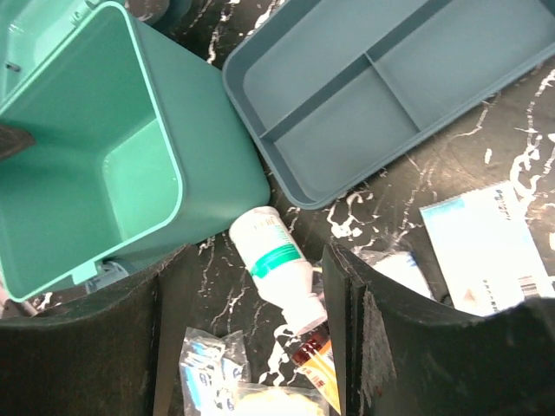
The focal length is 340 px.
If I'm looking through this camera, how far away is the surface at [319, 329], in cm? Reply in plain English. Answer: The image puts the surface at [319, 329] at a depth of 25.8 cm.
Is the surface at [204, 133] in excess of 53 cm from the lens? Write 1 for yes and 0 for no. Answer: 0
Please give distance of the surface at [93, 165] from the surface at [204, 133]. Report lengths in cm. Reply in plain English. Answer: Going straight from the surface at [93, 165] to the surface at [204, 133] covers 22.0 cm.
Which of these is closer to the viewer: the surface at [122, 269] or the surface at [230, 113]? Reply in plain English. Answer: Looking at the surface at [122, 269] and the surface at [230, 113], the camera sits closer to the surface at [122, 269].
